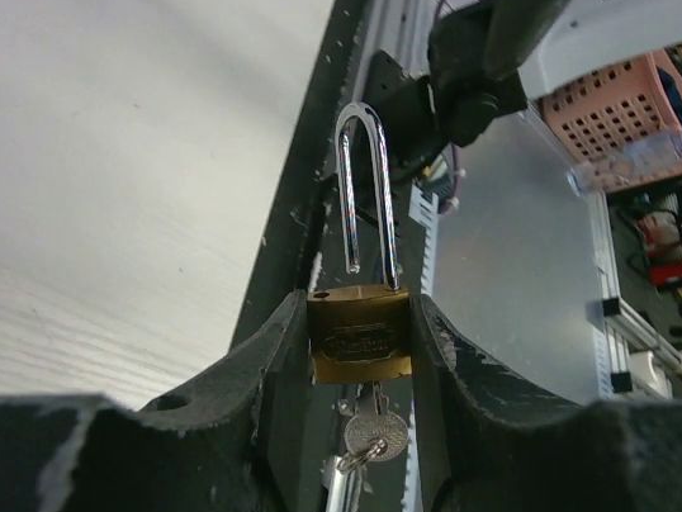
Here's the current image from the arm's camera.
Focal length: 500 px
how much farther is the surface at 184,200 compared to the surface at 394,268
17.1 centimeters.
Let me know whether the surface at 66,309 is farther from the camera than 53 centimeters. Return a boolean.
False
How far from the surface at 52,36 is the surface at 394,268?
26.2 centimeters.
